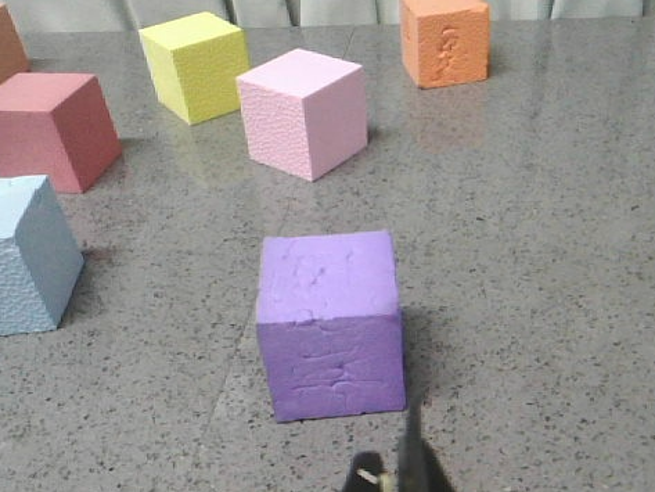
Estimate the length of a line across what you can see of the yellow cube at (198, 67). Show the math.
Actual span ~ 8.0 cm
Opposite edges: (153, 80), (246, 54)
Apparent span = sqrt((246 - 153)**2 + (80 - 54)**2) = 97 px
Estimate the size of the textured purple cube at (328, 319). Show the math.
Actual span ~ 8.0 cm
Opposite edges: (324, 235), (334, 415)
Apparent span = sqrt((334 - 324)**2 + (415 - 235)**2) = 180 px
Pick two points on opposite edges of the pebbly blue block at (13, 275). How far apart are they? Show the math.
Actual span ~ 8.2 cm
Opposite edges: (13, 178), (13, 333)
Apparent span = 333 - 178 = 155 px
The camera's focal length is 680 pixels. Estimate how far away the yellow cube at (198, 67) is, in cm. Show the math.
Depth = focal length * actual span / apparent span = 680 * 8.0 / 97 = 56.1 cm
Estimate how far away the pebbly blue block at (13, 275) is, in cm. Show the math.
Depth = focal length * actual span / apparent span = 680 * 8.2 / 155 = 36.0 cm
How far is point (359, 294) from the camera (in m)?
0.278
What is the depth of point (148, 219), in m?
0.441
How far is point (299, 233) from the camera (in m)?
0.419
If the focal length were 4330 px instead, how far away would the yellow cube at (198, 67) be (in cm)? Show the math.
Depth = focal length * actual span / apparent span = 4330 * 8.0 / 97 = 357.1 cm
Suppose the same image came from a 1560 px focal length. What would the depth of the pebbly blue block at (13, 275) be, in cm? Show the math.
Depth = focal length * actual span / apparent span = 1560 * 8.2 / 155 = 82.5 cm
